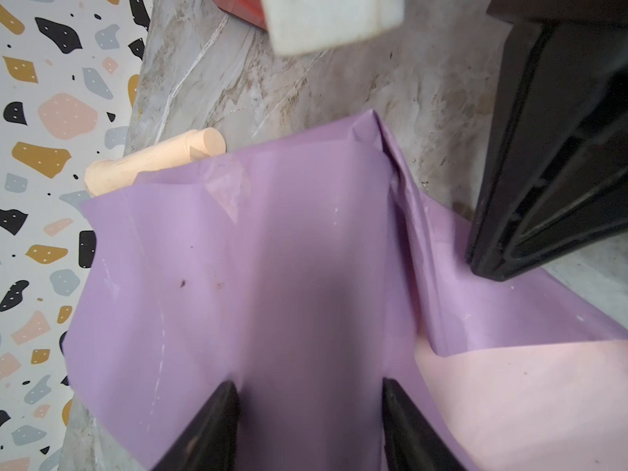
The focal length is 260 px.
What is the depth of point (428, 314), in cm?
12.1
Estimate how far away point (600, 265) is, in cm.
9.9
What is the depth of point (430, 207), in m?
0.130
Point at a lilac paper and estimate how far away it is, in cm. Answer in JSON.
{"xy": [278, 257], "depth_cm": 8.9}
